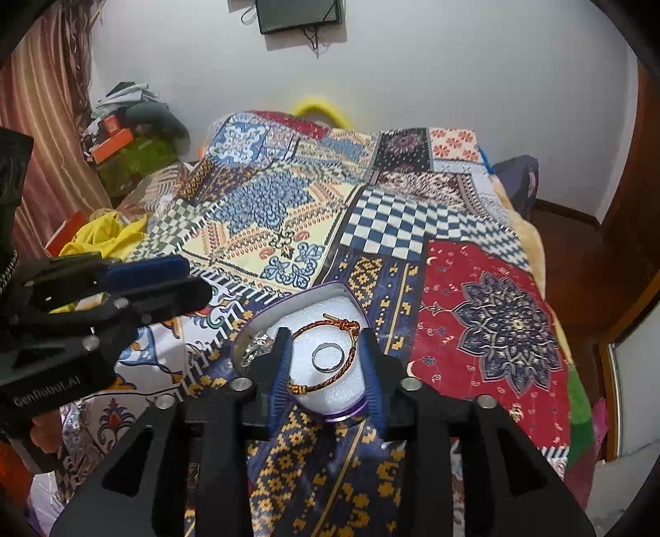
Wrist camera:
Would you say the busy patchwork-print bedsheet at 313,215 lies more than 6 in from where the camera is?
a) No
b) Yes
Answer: b
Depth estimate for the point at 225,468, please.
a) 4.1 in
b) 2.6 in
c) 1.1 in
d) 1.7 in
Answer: d
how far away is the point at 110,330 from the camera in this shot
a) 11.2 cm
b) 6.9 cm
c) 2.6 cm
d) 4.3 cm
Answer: b
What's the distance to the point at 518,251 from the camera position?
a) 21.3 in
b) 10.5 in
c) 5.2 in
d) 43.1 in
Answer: b
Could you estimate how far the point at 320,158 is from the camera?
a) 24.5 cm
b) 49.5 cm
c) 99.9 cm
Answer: b
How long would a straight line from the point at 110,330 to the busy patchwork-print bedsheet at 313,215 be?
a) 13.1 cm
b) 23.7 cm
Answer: b
